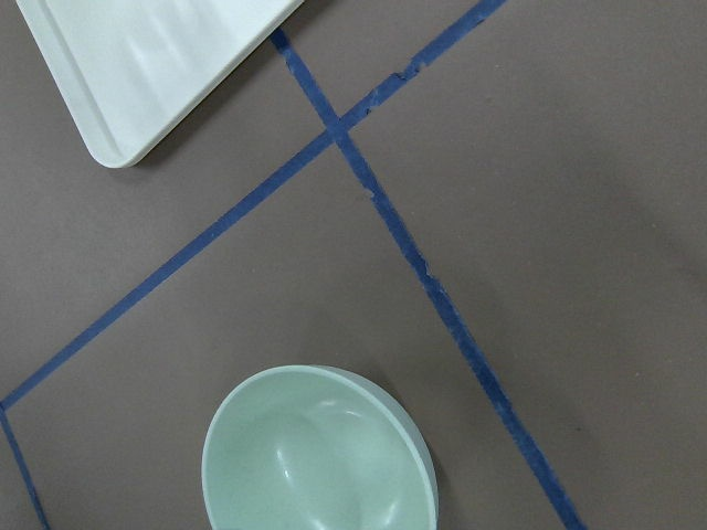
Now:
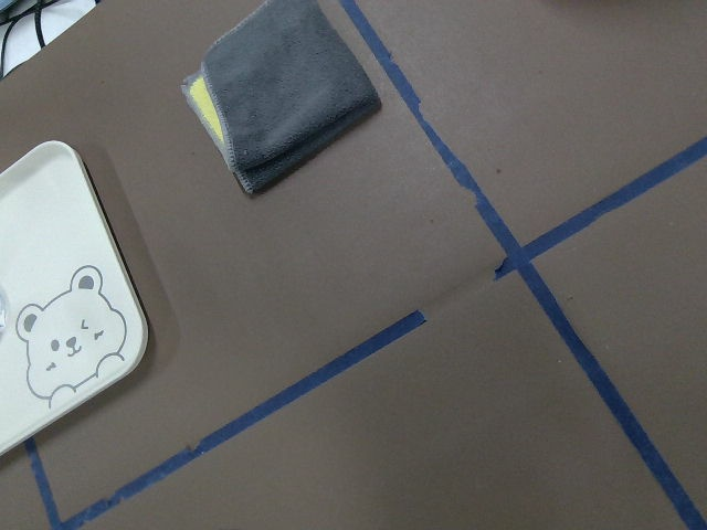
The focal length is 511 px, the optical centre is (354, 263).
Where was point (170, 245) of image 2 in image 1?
out of view
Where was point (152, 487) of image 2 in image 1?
[471, 33]
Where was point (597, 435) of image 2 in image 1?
out of view
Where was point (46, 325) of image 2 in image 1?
out of view
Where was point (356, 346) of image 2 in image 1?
out of view
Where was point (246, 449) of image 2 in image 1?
out of view
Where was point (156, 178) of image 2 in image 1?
out of view
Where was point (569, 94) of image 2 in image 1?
out of view
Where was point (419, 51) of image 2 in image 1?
out of view
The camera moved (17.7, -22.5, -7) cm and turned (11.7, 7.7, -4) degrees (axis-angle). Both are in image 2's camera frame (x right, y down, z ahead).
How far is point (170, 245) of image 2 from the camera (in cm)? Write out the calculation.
Same point in image 1: out of view, so can't triangulate
Depth by eye ≈ 40.4 cm
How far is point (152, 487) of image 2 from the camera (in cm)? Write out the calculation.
Same point in image 1: (471, 33)
Lens distortion: small
Without the rotation = (471, 33) rotated by (-11.7, -7.7, 4) degrees = (406, 158)
Disparity in y = 158 − 487 = -329 px
Pixels from centre = 158 − 263 = -105 px
Depth = (focal length × move down − pixels from centre × move ahead) / disparity = (511 × (-22.5) − (-105) × (-7)) / (-329) = (-11497.5 − 735) / (-329) = -12232.5 / (-329) = 37.2 cm
